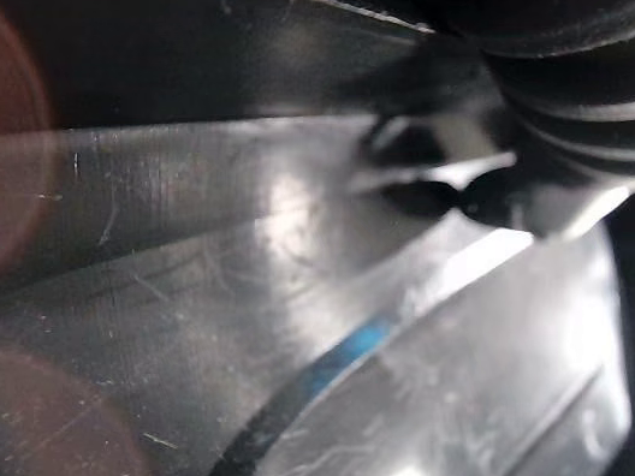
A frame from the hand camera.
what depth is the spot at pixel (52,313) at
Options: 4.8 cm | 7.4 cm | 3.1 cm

7.4 cm

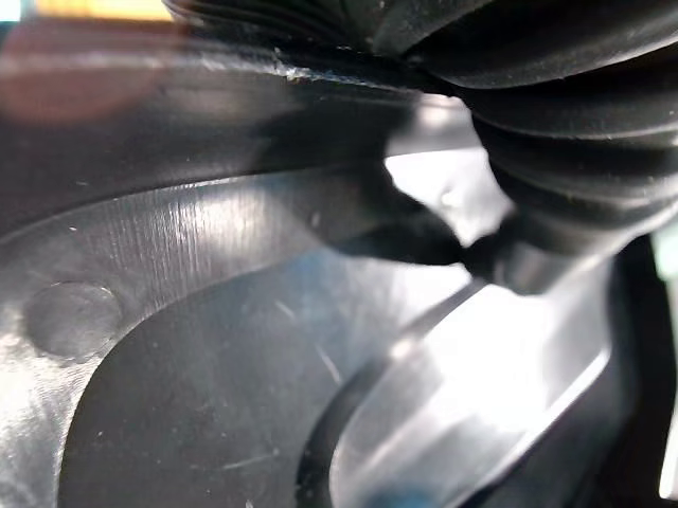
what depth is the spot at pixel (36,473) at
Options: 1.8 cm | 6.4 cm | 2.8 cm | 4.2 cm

6.4 cm

